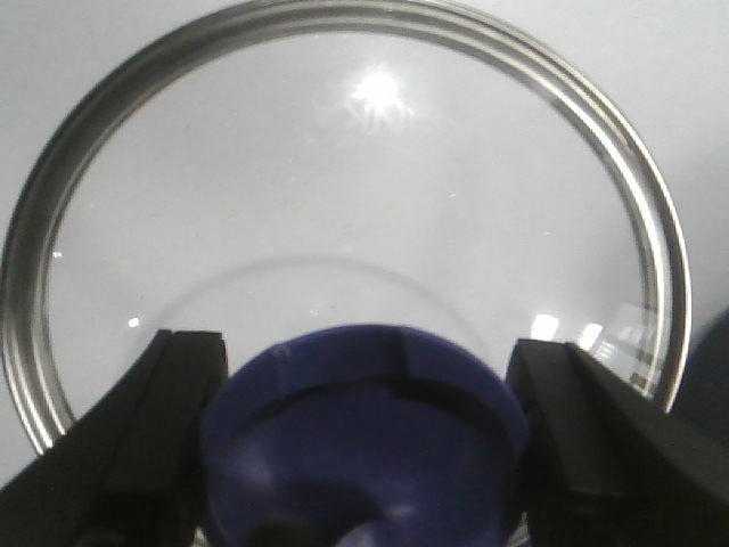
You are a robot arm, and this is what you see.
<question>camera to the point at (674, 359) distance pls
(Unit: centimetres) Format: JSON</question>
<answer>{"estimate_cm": 21.7}</answer>
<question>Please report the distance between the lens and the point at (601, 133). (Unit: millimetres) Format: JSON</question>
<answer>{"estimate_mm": 202}</answer>
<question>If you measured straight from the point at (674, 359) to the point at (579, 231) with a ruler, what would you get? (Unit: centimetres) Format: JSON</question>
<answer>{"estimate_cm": 6.2}</answer>
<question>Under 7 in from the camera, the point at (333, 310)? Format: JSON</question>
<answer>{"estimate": false}</answer>
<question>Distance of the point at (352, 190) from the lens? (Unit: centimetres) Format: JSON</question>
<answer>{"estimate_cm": 23.6}</answer>
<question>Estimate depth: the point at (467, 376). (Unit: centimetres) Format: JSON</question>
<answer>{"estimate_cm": 8.8}</answer>
